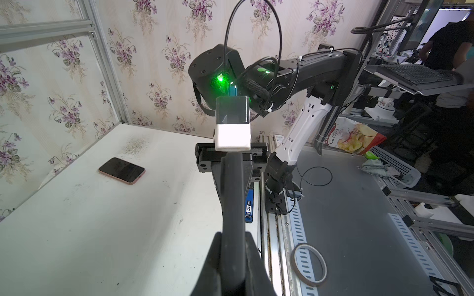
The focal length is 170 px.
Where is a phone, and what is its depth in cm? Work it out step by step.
Position in the image: (117, 169)
Endpoints: (118, 179), (125, 161)
Apparent size = √((125 - 118)² + (179 - 161)²) = 19 px
Physical size ≈ 7.4 cm
Depth = focal length · physical size / apparent size = 170 · 7.4 / 19 = 66.2 cm
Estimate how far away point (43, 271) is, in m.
0.384
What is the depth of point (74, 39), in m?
0.625
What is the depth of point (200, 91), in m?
0.256
